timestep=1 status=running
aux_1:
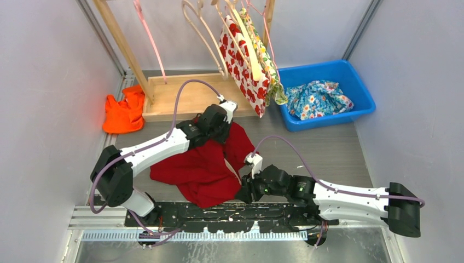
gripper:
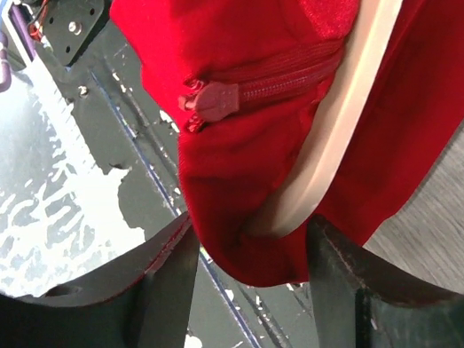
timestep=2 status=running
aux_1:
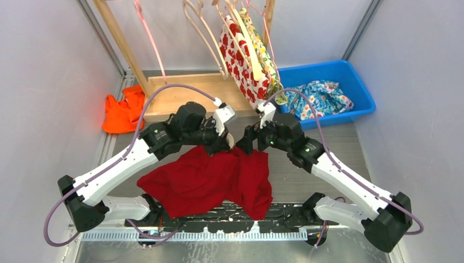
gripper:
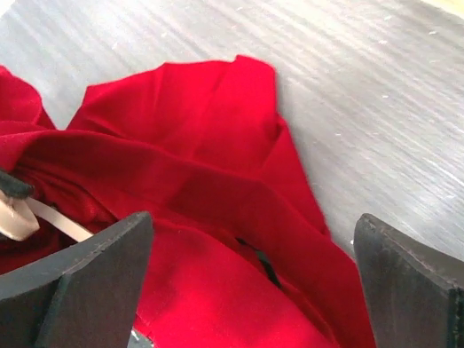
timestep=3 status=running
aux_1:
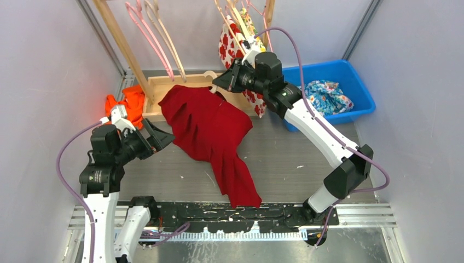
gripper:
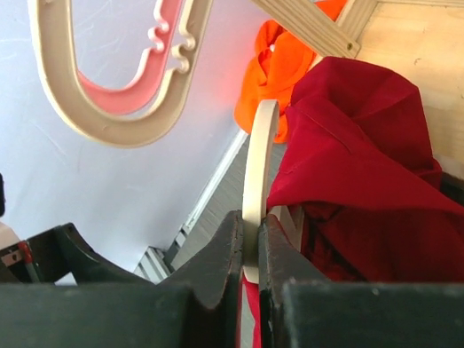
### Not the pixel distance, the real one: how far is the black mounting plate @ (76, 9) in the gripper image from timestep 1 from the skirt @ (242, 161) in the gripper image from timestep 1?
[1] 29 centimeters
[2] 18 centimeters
1

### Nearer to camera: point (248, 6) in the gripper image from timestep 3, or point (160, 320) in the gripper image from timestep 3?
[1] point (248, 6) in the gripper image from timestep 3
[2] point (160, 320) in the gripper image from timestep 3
2

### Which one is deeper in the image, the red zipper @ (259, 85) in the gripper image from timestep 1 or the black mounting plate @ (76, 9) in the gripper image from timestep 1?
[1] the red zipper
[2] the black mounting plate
2

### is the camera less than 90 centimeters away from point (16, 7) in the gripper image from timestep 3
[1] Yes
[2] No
1

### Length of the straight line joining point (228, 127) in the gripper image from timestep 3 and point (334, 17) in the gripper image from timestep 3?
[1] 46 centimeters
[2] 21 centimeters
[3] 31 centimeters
3

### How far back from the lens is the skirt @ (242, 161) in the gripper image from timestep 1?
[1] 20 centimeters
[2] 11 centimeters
2

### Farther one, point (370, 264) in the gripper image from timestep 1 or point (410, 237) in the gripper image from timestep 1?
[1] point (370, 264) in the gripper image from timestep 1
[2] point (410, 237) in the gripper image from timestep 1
2

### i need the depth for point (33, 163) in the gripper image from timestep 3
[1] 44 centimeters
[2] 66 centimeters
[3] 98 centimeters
2

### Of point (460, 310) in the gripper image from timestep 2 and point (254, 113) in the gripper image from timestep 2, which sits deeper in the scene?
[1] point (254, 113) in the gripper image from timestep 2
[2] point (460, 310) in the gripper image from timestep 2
1

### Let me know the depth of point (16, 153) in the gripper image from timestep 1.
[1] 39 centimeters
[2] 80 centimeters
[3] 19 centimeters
1

